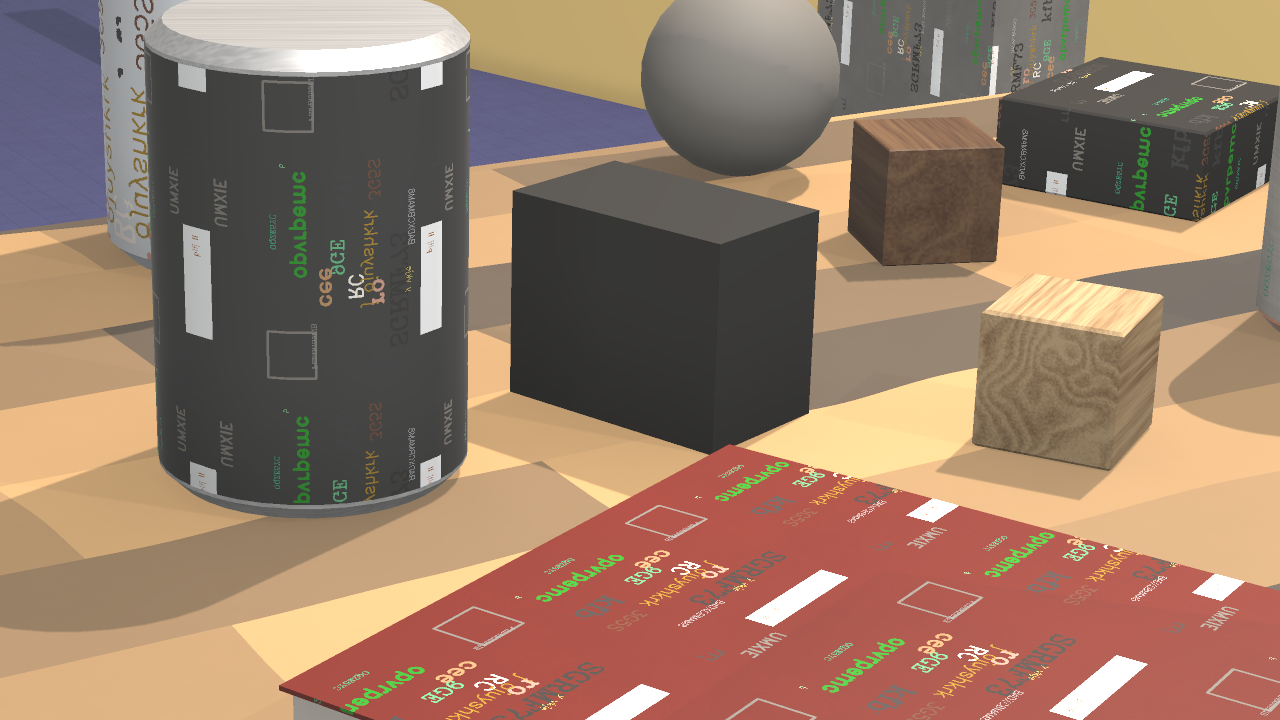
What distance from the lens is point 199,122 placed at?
23.18 inches

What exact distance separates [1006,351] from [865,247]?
0.172m

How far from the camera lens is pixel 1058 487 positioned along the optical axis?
649mm

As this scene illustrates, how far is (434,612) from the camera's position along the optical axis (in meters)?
0.515

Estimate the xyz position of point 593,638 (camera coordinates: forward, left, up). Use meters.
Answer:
(0.506, 0.009, -0.053)

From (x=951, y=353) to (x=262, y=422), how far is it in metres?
0.218

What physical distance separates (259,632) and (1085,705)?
0.580 feet

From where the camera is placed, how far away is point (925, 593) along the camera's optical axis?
529 mm

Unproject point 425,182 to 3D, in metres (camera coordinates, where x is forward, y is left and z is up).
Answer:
(0.601, 0.048, 0.040)

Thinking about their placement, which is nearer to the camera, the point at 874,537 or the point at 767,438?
the point at 874,537

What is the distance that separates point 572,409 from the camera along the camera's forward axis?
27.11 inches

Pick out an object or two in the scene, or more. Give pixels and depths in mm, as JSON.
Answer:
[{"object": "box", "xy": [1140, 137], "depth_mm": 871}, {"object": "cube", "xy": [1067, 370], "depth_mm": 656}]

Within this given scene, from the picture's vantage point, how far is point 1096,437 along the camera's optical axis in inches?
25.90

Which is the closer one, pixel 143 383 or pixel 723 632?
pixel 723 632

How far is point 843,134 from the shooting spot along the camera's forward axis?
96.3 cm

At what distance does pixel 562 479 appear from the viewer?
64.5cm

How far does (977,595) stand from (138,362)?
0.277 m

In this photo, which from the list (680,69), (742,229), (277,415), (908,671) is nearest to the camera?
(908,671)
